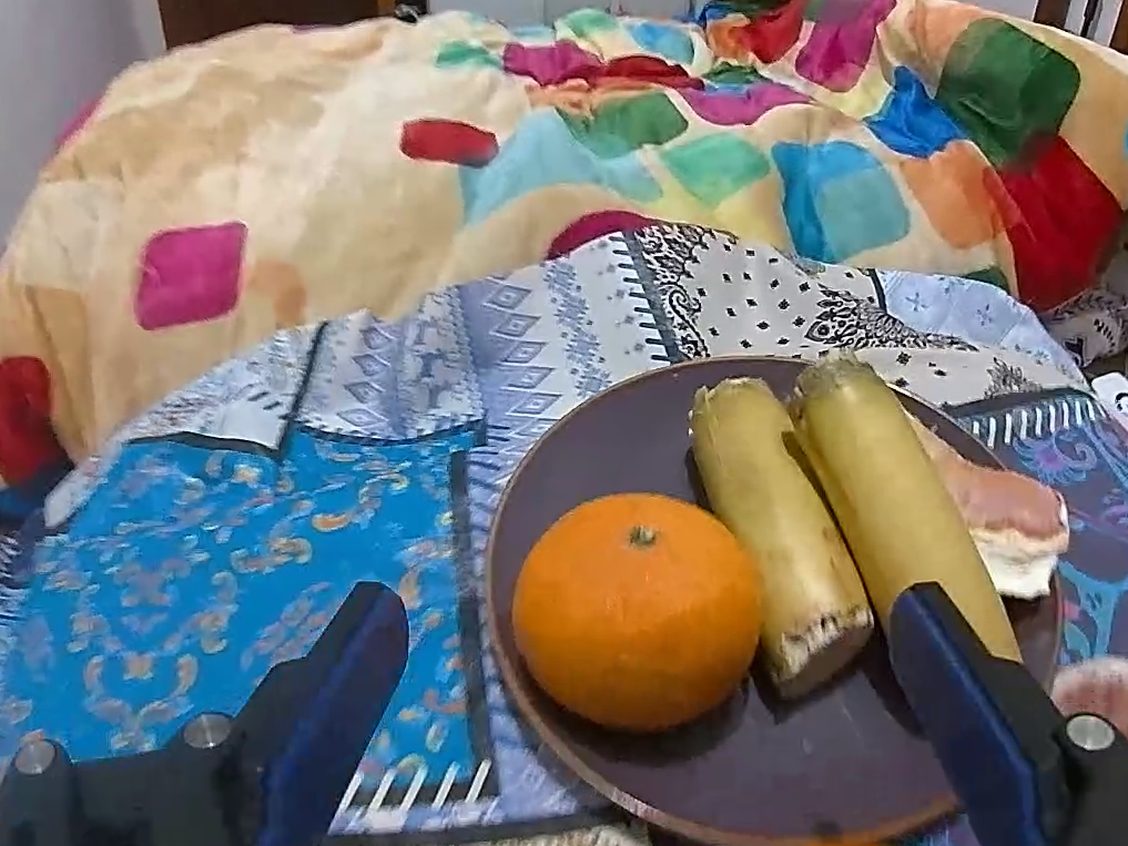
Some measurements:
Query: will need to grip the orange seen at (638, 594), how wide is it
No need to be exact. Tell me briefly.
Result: I'd estimate 6 cm.
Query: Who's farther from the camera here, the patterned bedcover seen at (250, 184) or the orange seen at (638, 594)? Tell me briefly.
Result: The patterned bedcover is deeper.
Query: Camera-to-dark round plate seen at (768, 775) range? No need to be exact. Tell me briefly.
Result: The depth is 17 cm.
